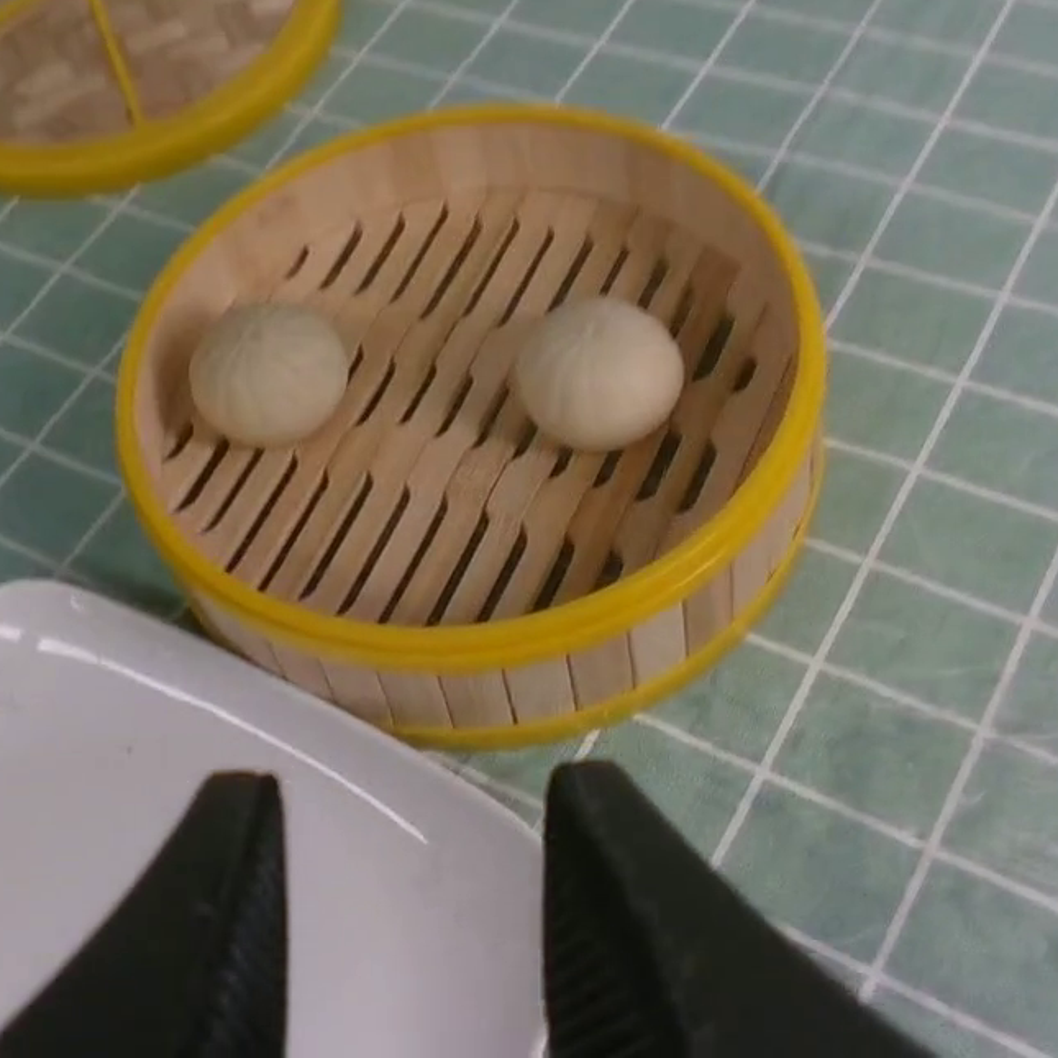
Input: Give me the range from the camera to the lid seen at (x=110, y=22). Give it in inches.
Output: Approximately 27.0 inches.
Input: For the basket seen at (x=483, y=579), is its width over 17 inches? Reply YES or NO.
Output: NO.
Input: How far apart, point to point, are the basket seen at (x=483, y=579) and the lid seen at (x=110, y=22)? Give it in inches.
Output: Somewhere around 14.3 inches.
